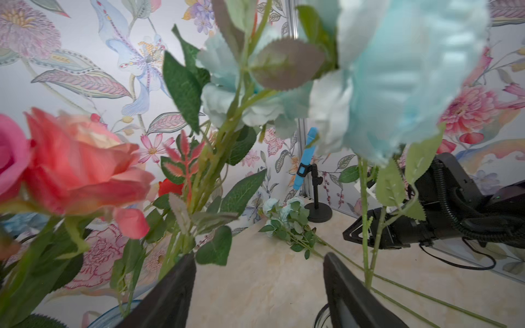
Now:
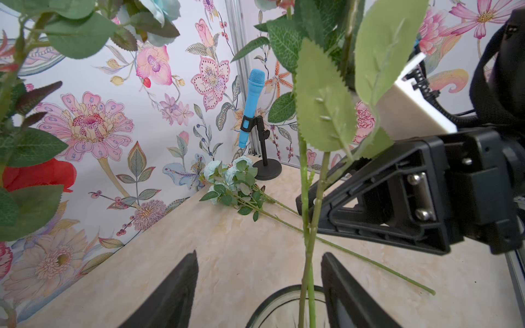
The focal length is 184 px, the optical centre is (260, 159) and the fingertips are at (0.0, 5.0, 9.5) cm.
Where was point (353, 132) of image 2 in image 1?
[402, 197]
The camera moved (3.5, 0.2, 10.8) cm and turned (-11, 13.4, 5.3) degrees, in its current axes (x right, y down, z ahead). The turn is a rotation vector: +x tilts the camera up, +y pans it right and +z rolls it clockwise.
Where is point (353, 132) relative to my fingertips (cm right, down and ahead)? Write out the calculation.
Match in image 1: (402, 197)
Lens distortion: small, but non-square pixels can throw off triangulation
Depth ≈ 8.9 cm
Right of the camera = (x − centre x) × depth ÷ focal length = (353 − 260) × 8.9 ÷ 184 = 4.5 cm
Down from the camera = (y − centre y) × depth ÷ focal length = (132 − 159) × 8.9 ÷ 184 = -1.3 cm
Offset = (right, down, depth) − fingertips = (4.5, -1.3, 8.9) − (0.0, 5.0, 9.5) = (4.5, -6.3, -0.6) cm
If I closed now, would that point be between the fingertips? no
